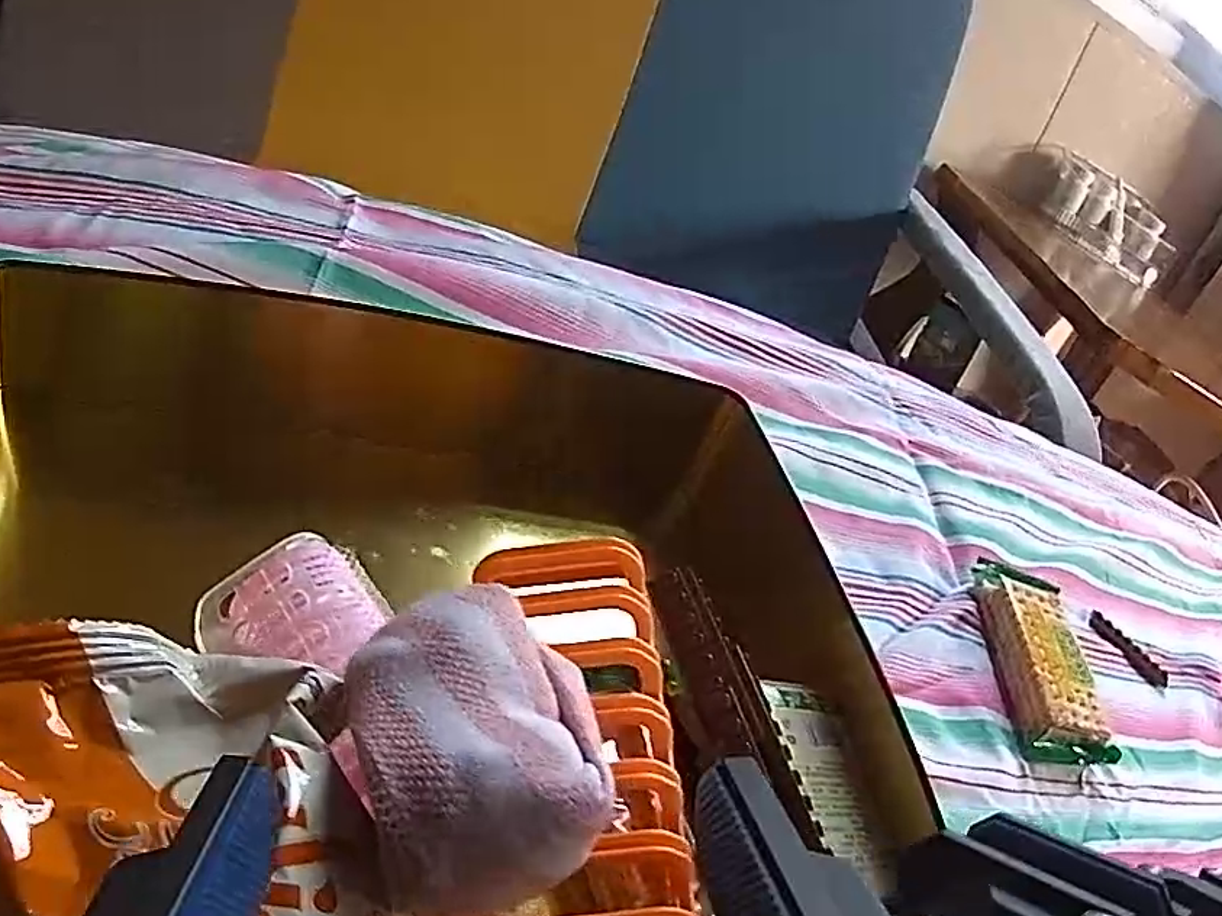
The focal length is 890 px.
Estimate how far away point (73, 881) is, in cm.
12.3
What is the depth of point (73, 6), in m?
0.821
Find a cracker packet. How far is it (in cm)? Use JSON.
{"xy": [80, 737], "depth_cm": 14.4}
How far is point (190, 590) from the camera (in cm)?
24.9
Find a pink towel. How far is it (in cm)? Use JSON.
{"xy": [490, 789], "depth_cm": 13.0}
